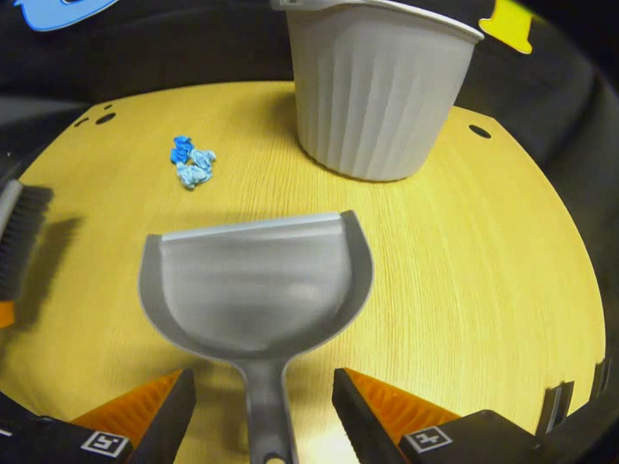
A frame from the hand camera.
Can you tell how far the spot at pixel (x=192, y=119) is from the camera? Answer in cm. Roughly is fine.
41 cm.
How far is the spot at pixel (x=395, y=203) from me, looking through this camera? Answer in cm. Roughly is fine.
32 cm.
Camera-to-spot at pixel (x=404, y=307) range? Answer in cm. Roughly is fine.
24 cm.
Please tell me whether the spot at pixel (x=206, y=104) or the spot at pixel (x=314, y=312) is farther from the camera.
The spot at pixel (x=206, y=104).
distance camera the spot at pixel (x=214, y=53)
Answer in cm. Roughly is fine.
43 cm.
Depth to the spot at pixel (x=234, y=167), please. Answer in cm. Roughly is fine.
34 cm.
